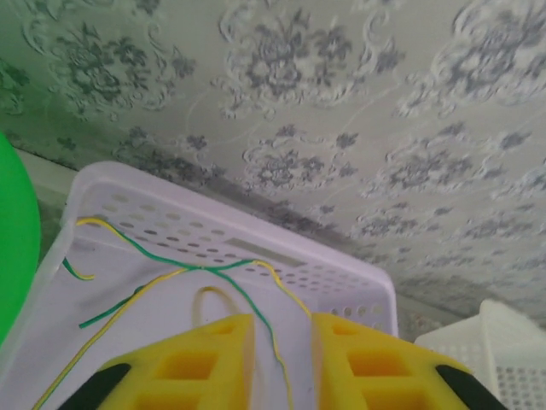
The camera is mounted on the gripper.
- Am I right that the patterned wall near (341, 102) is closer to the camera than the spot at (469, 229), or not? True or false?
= True.
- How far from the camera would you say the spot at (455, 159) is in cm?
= 19.3
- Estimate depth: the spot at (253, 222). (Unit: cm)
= 20.6
